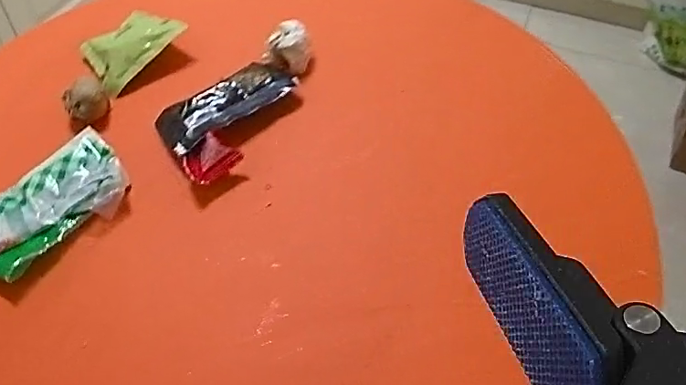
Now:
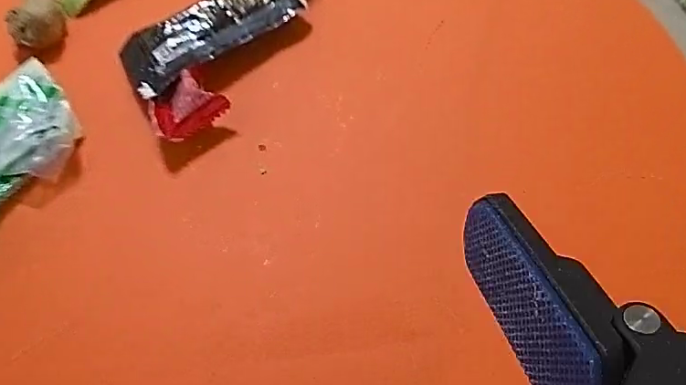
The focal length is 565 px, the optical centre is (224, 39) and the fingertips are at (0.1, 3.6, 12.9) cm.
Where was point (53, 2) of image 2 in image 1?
[98, 85]
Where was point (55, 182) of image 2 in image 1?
[111, 218]
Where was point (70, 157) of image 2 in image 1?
[122, 199]
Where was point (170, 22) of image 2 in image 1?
[194, 99]
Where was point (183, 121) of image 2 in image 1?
[208, 169]
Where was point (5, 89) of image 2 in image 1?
[68, 150]
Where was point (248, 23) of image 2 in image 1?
[254, 98]
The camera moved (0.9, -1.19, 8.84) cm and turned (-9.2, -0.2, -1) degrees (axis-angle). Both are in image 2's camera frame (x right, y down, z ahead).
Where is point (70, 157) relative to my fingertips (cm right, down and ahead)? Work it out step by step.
Match in image 1: (122, 199)
Lens distortion: small
With the camera's turn undone = (122, 199) rotated by (9.2, 0.2, 1) degrees = (125, 103)
Shift in x = 125 - 70 = 55 px
Pixels from centre = 125 - 224 = -99 px
Depth = (focal length · move right - pixels from centre · move ahead) / shift = (565 · 0.9 - (-99) · 8.84) / 55 = (508.5 - (-875.16)) / 55 = 1383.66 / 55 = 25.2 cm
Right of the camera ≈ -7.1 cm
Down from the camera ≈ 5.5 cm
Offset = (right, down, depth) - fingertips = (-7.1, 5.5, 25.2) - (0.1, 3.6, 12.9) = (-7.2, 1.9, 12.3) cm
Between the fingers? no
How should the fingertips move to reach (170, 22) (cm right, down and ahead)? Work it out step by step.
Match in image 1: (194, 99)
Lens distortion: small
With the camera's turn undone = (194, 99) rotated by (9.2, 0.2, 1) degrees = (196, 8)
Shift in x = 196 - 170 = 26 px
Pixels from centre = 196 - 224 = -28 px
Depth = (focal length · move right - pixels from centre · move ahead) / shift = (565 · 0.9 - (-28) · 8.84) / 26 = (508.5 - (-247.52)) / 26 = 756.02 / 26 = 29.1 cm
Right of the camera = (x - centre x) · depth / focal length = (170 - 224) · 29.1 / 565 = -2.8 cm
Down from the camera = (y - centre y) · depth / focal length = (22 - 39) · 29.1 / 565 = -0.9 cm
Offset = (right, down, depth) - fingertips = (-2.8, -0.9, 29.1) - (0.1, 3.6, 12.9) = (-2.9, -4.5, 16.2) cm
Between the fingers? no
